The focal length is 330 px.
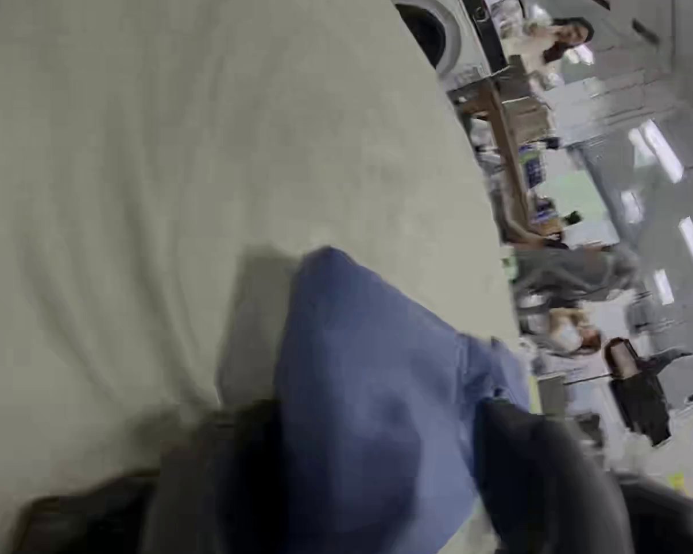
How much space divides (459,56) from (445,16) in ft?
0.605

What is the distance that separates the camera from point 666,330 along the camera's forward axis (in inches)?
131.70

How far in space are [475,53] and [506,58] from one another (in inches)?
6.00

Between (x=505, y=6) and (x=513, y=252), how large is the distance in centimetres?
105.8

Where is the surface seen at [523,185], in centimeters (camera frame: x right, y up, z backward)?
(100.9, 52.2, -163.3)

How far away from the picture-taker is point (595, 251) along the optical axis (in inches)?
41.18

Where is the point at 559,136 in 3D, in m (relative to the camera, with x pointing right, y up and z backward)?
(4.381, 2.911, -5.382)

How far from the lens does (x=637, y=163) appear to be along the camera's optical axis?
4.441 m

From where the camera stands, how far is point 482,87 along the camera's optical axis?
116.8 centimetres

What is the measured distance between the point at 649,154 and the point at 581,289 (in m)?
6.368

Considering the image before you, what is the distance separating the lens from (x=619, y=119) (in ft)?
15.233

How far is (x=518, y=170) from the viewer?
5.042 feet

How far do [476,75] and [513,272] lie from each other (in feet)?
2.741

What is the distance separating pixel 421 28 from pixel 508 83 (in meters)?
0.686

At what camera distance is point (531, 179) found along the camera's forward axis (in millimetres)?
1912

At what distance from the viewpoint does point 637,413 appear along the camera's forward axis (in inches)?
8.97

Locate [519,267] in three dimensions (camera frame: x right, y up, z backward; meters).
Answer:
(0.695, 0.031, -1.191)

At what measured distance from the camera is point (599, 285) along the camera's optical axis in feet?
3.536
